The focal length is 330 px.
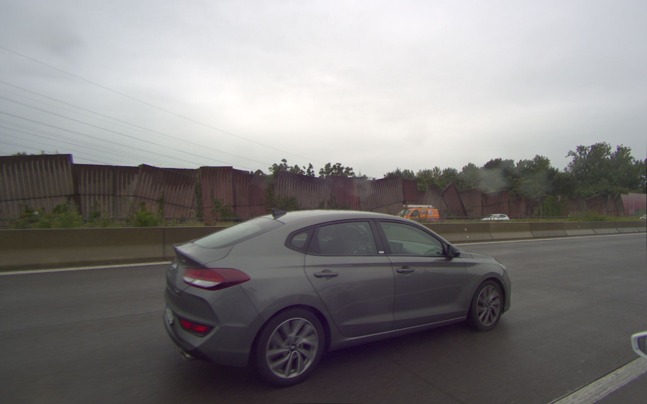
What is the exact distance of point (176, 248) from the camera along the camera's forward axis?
237 cm

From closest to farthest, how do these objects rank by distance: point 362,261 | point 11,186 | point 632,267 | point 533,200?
1. point 362,261
2. point 632,267
3. point 11,186
4. point 533,200

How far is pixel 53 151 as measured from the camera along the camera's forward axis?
79.7 feet

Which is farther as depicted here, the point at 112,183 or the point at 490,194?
the point at 490,194

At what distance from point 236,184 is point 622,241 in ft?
90.2

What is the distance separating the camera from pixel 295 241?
116 inches

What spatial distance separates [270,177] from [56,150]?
1673 cm

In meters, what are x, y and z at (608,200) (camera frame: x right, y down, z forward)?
(61.40, -0.91, 72.25)

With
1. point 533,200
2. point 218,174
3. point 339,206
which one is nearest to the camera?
point 218,174

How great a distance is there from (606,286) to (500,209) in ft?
166

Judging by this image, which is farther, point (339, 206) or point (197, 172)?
point (339, 206)

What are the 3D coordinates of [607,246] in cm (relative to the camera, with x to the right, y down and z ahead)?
(1077, 156, 1269)

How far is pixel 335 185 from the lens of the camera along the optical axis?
3693cm

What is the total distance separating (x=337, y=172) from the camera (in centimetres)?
4391

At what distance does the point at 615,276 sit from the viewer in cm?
725

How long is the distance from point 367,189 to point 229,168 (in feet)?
52.6

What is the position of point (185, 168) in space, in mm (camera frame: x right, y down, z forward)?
(-12322, -3035, 29059)

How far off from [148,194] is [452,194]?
3738 centimetres

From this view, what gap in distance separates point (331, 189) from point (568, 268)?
29.1m

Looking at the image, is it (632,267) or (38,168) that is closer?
(632,267)

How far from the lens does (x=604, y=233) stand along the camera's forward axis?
1901 centimetres

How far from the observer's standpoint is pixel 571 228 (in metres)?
20.0

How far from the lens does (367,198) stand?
3870cm
